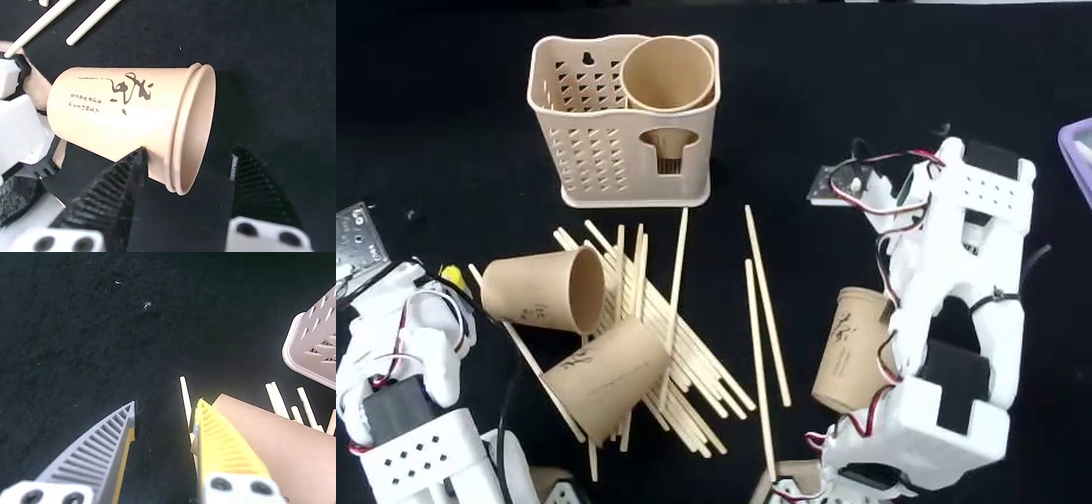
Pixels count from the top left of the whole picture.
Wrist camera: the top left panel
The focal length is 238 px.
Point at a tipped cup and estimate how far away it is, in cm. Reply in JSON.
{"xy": [131, 116], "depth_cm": 13.7}
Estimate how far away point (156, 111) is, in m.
0.13
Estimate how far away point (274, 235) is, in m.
0.07
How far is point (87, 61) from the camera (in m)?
0.19
